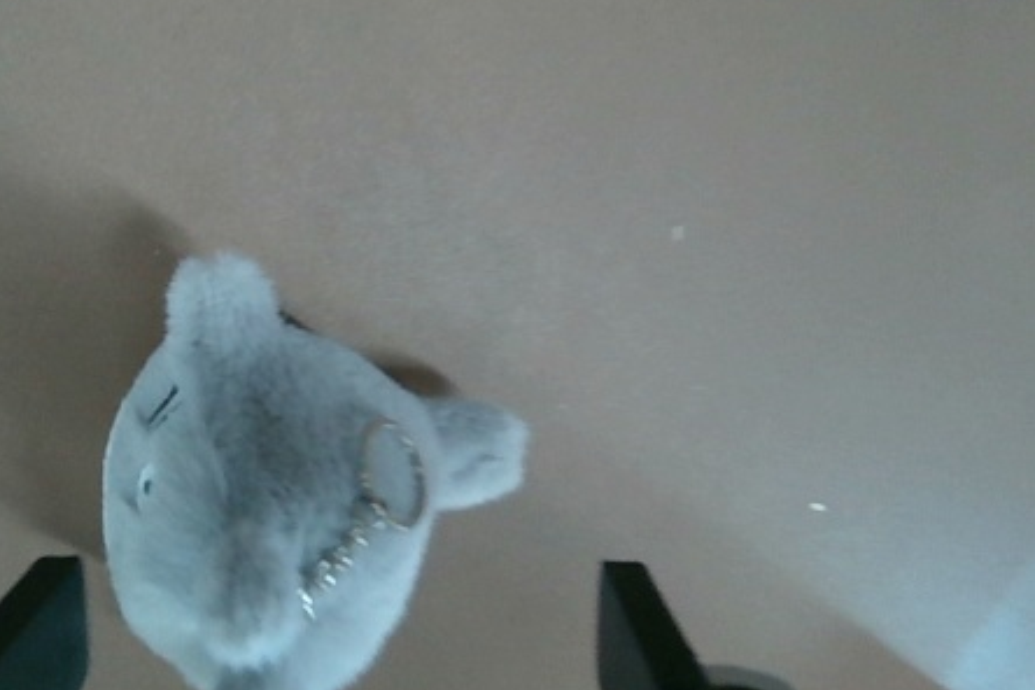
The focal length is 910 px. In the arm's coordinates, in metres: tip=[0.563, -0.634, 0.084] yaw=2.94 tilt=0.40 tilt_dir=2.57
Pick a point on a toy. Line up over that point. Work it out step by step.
Toy: at (264, 509)
Going straight down, the gripper lands at: (310, 557)
Offset right in the picture ≈ -0.007 m
Offset up in the picture ≈ 0.010 m
Picture right, in the arm's axes = (cos(yaw), sin(yaw)) = (cos(2.94), sin(2.94)) = (-0.980, 0.200)
Picture up, in the arm's axes = (-sin(yaw), cos(yaw)) = (-0.200, -0.980)
Move = offset right × picture right + offset up × picture up = -0.007 × (-0.980, 0.200) + 0.010 × (-0.200, -0.980) = (0.005, -0.011) m
New position = tip + move = (0.563, -0.634) + (0.005, -0.011) = (0.568, -0.645) m
Length of the move = √(0.005² + (-0.011)²) = 0.012 m
Lined up to begin with (within 0.02 m)? 0.012 < 0.02, so yes
